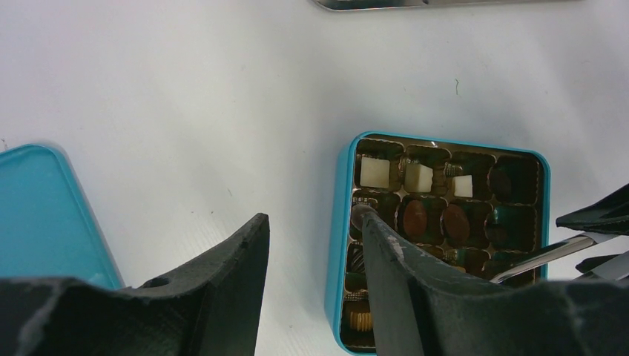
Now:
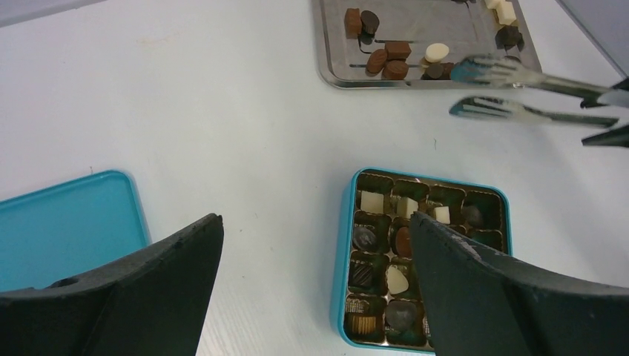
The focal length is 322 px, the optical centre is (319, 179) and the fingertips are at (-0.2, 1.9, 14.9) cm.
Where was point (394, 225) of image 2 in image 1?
[403, 202]
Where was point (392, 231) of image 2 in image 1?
[400, 208]
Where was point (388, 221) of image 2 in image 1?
[395, 199]
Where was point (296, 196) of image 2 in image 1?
[278, 163]
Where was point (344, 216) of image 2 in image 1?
[340, 188]
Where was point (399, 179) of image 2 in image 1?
[411, 145]
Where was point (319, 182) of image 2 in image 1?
[307, 144]
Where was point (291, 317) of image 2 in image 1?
[280, 308]
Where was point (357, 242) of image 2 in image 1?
[355, 223]
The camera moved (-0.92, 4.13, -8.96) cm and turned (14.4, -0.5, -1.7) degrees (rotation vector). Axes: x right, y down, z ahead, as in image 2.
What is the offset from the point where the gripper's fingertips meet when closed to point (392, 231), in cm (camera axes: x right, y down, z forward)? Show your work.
In image 1: (400, 208)
Lens distortion: small
Corrected for the turn = (400, 208) rotated by (-14.4, 0.5, 1.7) degrees = (406, 296)
Parallax in y = 296 - 231 = 65 px
Pixels from centre = 296 - 179 = 117 px
Depth = (focal length * move down - pixels from centre * move ahead) / parallax = (322 * 4.13 - 117 * (-8.96)) / 65 = (1329.86 - (-1048.32)) / 65 = 2378.18 / 65 = 36.6 cm
Right of the camera = (x - centre x) * depth / focal length = (392 - 319) * 36.6 / 322 = 8.3 cm
Down from the camera = (y - centre y) * depth / focal length = (231 - 179) * 36.6 / 322 = 5.9 cm
Offset = (right, down, depth) - fingertips = (8.3, 5.9, 36.6) - (-0.2, 1.9, 14.9) = (8.5, 4.0, 21.7) cm
Between the fingers? no
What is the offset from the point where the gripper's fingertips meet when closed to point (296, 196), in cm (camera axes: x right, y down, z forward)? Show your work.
In image 1: (278, 163)
Lens distortion: small
Corrected for the turn = (278, 163) rotated by (-14.4, 0.5, 1.7) degrees = (279, 244)
Parallax in y = 244 - 196 = 48 px
Pixels from centre = 244 - 179 = 65 px
Depth = (focal length * move down - pixels from centre * move ahead) / parallax = (322 * 4.13 - 65 * (-8.96)) / 48 = (1329.86 - (-582.4)) / 48 = 1912.26 / 48 = 39.8 cm
Right of the camera = (x - centre x) * depth / focal length = (296 - 319) * 39.8 / 322 = -2.8 cm
Down from the camera = (y - centre y) * depth / focal length = (196 - 179) * 39.8 / 322 = 2.1 cm
Offset = (right, down, depth) - fingertips = (-2.8, 2.1, 39.8) - (-0.2, 1.9, 14.9) = (-2.6, 0.2, 24.9) cm
Between the fingers? no
